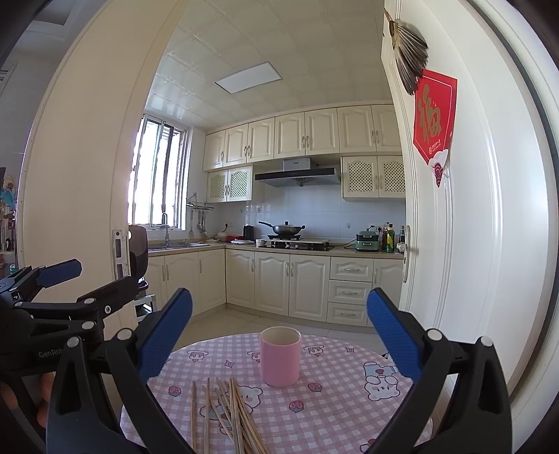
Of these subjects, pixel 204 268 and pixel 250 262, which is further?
pixel 250 262

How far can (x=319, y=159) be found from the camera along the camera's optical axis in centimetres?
223.8

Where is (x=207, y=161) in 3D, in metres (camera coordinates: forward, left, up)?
(2.770, 0.984, 0.913)

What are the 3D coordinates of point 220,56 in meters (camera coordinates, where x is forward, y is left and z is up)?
(1.263, 0.456, 1.347)

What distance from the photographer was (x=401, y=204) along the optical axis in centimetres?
207.0

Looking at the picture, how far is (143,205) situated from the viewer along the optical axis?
81.12 inches

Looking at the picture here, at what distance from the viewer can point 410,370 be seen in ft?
0.200

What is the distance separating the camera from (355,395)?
0.295 metres

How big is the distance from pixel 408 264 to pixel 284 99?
6.513ft

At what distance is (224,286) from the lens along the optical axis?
2.391 m

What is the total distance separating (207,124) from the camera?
8.278 feet

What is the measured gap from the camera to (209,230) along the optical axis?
9.568 feet

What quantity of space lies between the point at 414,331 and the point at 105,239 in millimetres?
516

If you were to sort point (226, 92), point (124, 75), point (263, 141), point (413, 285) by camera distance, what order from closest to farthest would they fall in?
point (124, 75)
point (413, 285)
point (226, 92)
point (263, 141)

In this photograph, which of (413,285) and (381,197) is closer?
(413,285)

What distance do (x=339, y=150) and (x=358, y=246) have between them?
964mm

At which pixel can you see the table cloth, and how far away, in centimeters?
(335,405), 27.7 centimeters

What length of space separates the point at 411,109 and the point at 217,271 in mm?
2239
